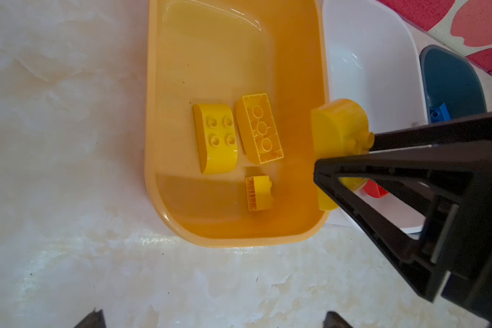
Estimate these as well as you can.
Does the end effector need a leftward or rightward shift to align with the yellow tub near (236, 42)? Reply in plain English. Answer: Relative to my fingers, the yellow tub near (236, 42) is on my right.
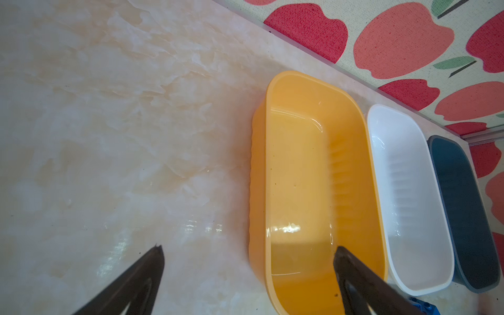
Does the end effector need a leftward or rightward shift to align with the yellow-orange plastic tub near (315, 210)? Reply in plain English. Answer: Relative to my fingers, the yellow-orange plastic tub near (315, 210) is on my right.
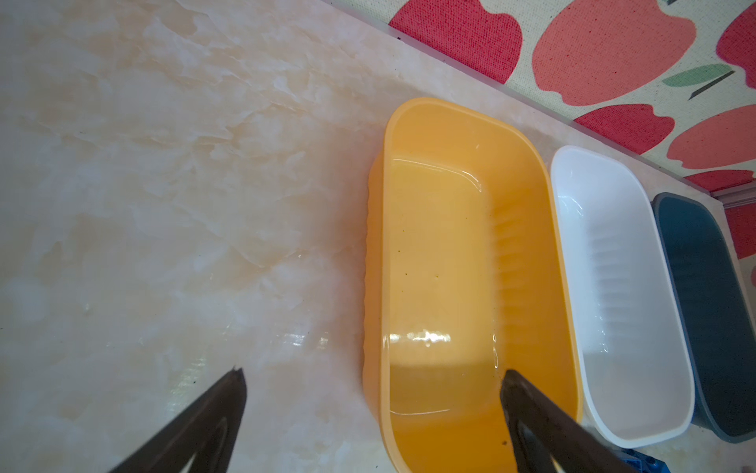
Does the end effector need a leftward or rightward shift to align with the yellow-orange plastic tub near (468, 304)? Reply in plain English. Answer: Relative to my fingers, the yellow-orange plastic tub near (468, 304) is on my right.
